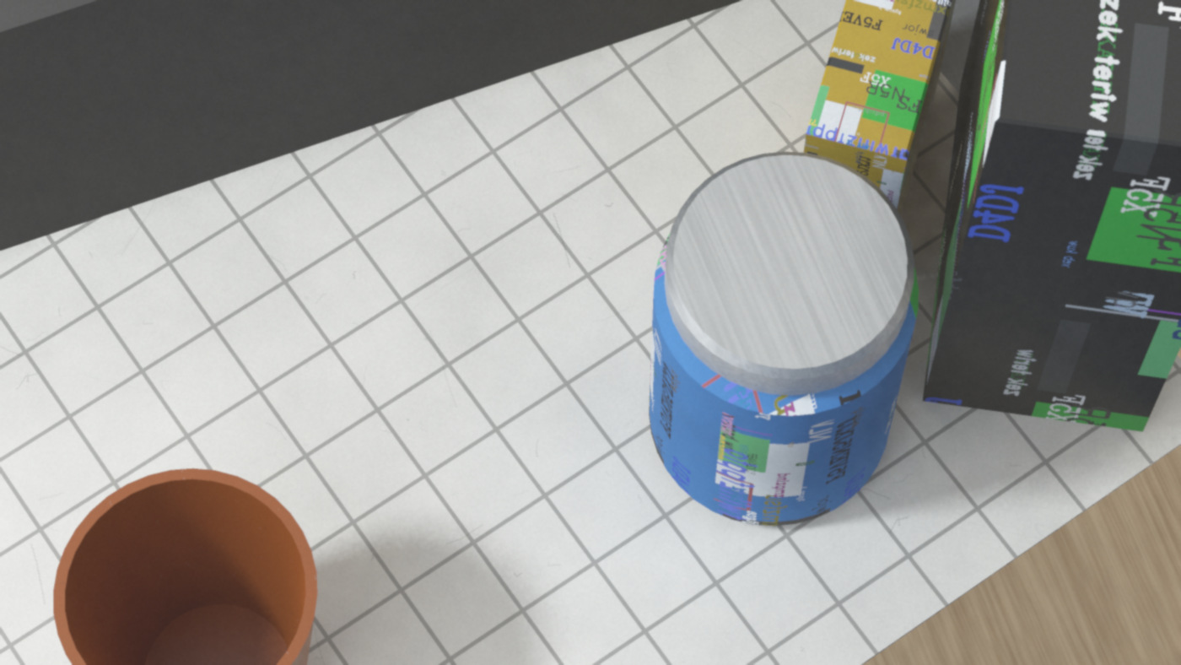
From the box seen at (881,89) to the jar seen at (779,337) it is 9.3 centimetres.
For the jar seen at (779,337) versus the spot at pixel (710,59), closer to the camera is the jar seen at (779,337).
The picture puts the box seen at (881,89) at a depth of 84.2 centimetres.
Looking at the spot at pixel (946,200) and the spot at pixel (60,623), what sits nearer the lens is the spot at pixel (60,623).
